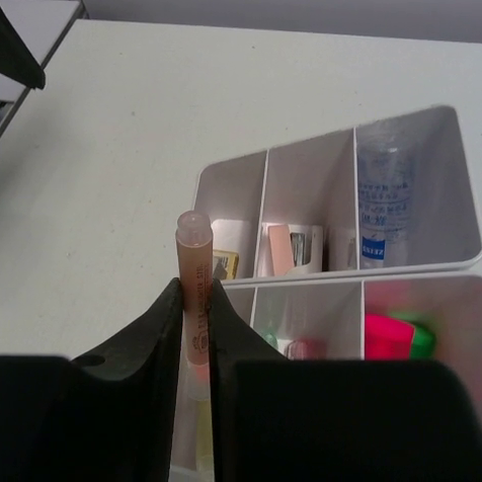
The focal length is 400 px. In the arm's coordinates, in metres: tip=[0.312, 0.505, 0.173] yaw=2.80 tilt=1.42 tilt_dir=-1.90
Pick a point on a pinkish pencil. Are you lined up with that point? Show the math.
Pinkish pencil: at (194, 248)
Spot straight below the gripper: (196, 289)
Gap right in the image ~ 0.003 m
Gap up in the image ~ -0.002 m
Image right, in the arm's axes = (cos(yaw), sin(yaw)) = (cos(2.80), sin(2.80)) = (-0.942, 0.335)
Image up, in the arm's axes = (-sin(yaw), cos(yaw)) = (-0.335, -0.942)
Move = gap right * image right + gap up * image up = 0.003 * (-0.942, 0.335) + (-0.002) * (-0.335, -0.942) = (-0.002, 0.003) m
Target = tip + move = (0.312, 0.505) + (-0.002, 0.003) = (0.310, 0.508) m
Length of the move = sqrt((-0.002)**2 + 0.003**2) = 0.004 m
Lined up (within 0.02 m)? 0.004 < 0.02, so yes
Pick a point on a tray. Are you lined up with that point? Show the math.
Tray: at (456, 263)
Spot straight below the gripper: (196, 289)
Gap right in the image ~ 0.109 m
Gap up in the image ~ 0.018 m
Image right, in the arm's axes = (cos(yaw), sin(yaw)) = (cos(2.80), sin(2.80)) = (-0.942, 0.335)
Image up, in the arm's axes = (-sin(yaw), cos(yaw)) = (-0.335, -0.942)
Move = gap right * image right + gap up * image up = 0.109 * (-0.942, 0.335) + 0.018 * (-0.335, -0.942) = (-0.109, 0.020) m
Target = tip + move = (0.312, 0.505) + (-0.109, 0.020) = (0.203, 0.525) m
Length of the move = sqrt((-0.109)**2 + 0.020**2) = 0.111 m
Lined up (within 0.02 m)? 0.111 >= 0.02, so no
